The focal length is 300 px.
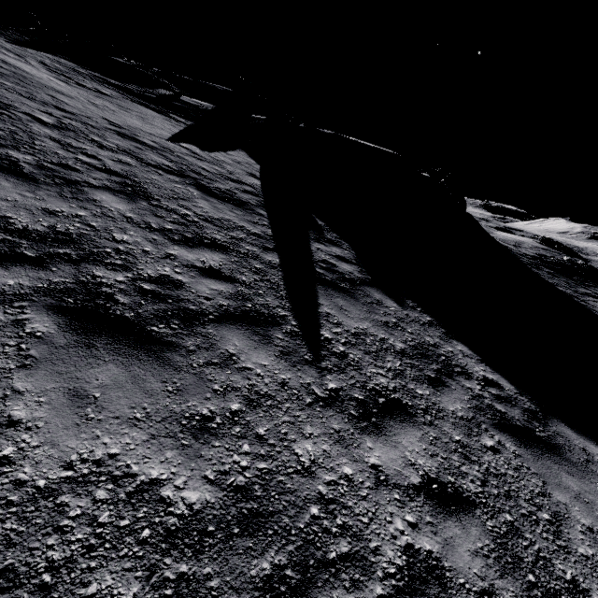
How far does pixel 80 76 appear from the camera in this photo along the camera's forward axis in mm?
17578

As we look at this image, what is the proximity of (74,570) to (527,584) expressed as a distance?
3.55 m

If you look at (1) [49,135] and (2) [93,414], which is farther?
(1) [49,135]

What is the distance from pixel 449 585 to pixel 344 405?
170cm

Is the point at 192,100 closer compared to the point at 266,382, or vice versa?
the point at 266,382

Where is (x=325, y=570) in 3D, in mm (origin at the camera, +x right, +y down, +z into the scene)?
(191, 1943, 2141)

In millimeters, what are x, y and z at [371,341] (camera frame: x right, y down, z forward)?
(1227, 720, 5066)

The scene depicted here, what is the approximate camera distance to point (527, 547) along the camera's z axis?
116 inches

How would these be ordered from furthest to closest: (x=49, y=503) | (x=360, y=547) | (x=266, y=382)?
(x=266, y=382), (x=360, y=547), (x=49, y=503)

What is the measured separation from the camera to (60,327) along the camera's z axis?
293 cm

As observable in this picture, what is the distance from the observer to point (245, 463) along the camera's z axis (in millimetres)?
2541

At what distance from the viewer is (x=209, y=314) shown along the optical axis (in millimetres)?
3980

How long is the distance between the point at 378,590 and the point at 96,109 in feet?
50.6

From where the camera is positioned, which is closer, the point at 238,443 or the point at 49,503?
the point at 49,503

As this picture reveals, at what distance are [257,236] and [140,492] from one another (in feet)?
18.3

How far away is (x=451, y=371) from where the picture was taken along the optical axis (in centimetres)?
530

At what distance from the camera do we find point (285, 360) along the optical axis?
3824mm

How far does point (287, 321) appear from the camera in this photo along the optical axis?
15.0ft

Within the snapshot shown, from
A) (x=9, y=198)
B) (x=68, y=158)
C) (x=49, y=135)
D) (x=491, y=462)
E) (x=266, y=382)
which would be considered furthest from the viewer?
(x=49, y=135)

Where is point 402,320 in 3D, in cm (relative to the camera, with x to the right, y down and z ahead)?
(216, 46, 626)

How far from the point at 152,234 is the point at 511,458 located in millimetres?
6322

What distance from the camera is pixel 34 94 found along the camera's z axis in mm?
9555

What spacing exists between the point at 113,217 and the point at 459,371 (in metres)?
6.63
